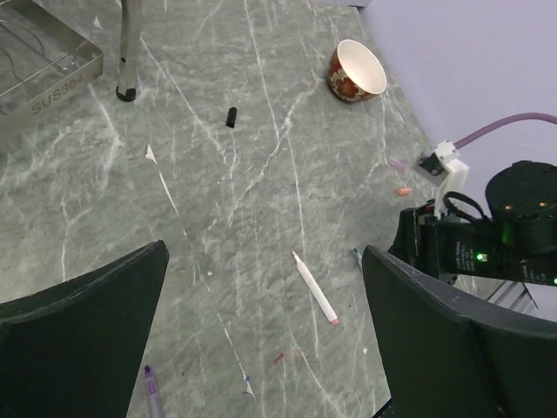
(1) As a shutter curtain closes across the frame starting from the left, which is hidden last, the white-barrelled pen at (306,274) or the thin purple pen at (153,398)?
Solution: the white-barrelled pen
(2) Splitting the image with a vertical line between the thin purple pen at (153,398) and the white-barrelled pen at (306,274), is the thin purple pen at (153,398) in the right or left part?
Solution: left
